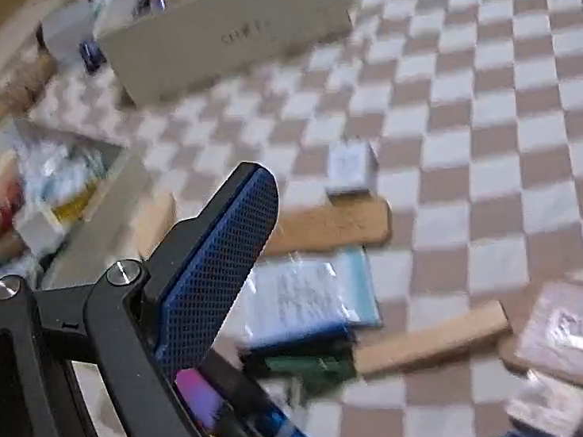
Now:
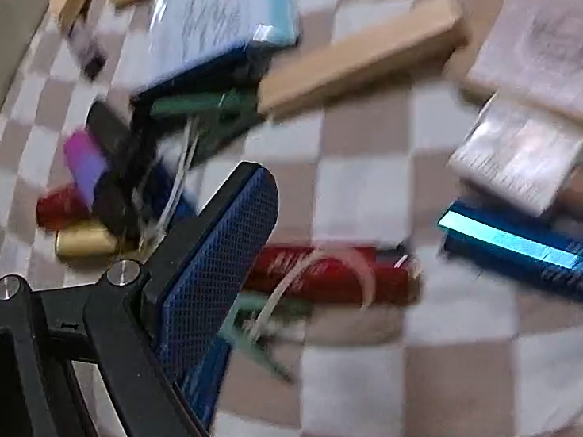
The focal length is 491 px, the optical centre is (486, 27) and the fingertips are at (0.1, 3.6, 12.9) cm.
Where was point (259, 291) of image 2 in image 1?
out of view
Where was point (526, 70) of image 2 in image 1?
[553, 351]
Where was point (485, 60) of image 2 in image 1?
[524, 347]
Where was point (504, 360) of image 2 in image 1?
out of view
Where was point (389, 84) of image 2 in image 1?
[453, 359]
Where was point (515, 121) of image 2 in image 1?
[547, 383]
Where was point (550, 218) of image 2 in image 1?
out of view
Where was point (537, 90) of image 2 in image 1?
[561, 364]
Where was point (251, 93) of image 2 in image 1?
[346, 360]
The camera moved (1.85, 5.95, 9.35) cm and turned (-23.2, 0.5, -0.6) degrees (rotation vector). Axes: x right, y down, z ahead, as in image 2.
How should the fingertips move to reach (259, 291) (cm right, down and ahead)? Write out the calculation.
Same point in image 1: out of view, so can't triangulate
Depth by eye ≈ 15.4 cm
Right of the camera ≈ -8.7 cm
Down from the camera ≈ 10.1 cm
From the fingertips = (right, down, depth) - fingertips = (-8.7, 10.1, 15.4) - (0.1, 3.6, 12.9) = (-8.8, 6.5, 2.5) cm
Between the fingers? no
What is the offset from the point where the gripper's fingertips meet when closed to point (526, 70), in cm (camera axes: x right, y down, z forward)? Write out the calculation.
Same point in image 1: (553, 351)
Lens distortion: too large to triangulate
Depth by eye ≈ 18.5 cm
Right of the camera = (x - centre x) · depth / focal length = (526 - 486) · 18.5 / 491 = 1.5 cm
Down from the camera = (y - centre y) · depth / focal length = (70 - 27) · 18.5 / 491 = 1.6 cm
From the fingertips = (right, down, depth) - fingertips = (1.5, 1.6, 18.5) - (0.1, 3.6, 12.9) = (1.4, -2.0, 5.6) cm
Between the fingers? no
